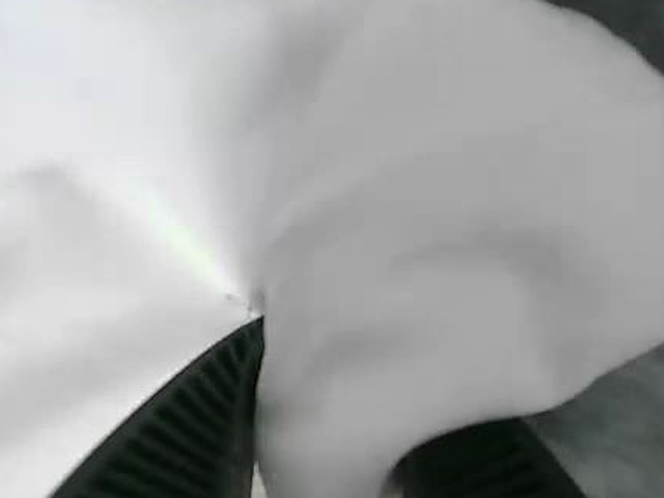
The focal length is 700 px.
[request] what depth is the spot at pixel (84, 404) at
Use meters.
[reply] 0.172 m
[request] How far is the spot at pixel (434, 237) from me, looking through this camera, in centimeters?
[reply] 13.7 cm
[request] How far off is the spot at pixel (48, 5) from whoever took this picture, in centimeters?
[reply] 13.3 cm
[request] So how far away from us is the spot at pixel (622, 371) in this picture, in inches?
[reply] 6.0 in
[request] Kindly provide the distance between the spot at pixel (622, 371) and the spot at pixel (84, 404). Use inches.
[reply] 4.9 in
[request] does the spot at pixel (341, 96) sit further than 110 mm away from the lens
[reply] yes
